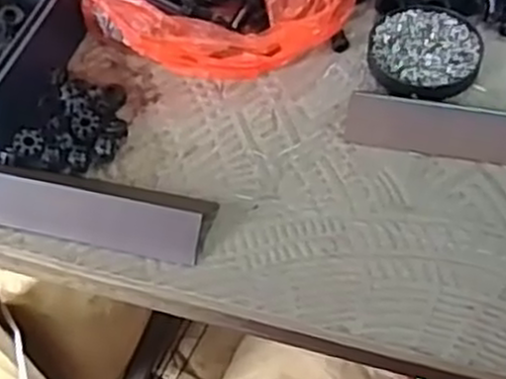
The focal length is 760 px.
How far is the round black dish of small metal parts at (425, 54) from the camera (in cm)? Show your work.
Edges: (366, 54), (483, 54)
True size: about 8.8 cm
Size in the image = 483 - 366 = 117 px
Distance from the camera = focal length * true size / size in the image = 760 * 8.8 / 117 = 57.2 cm
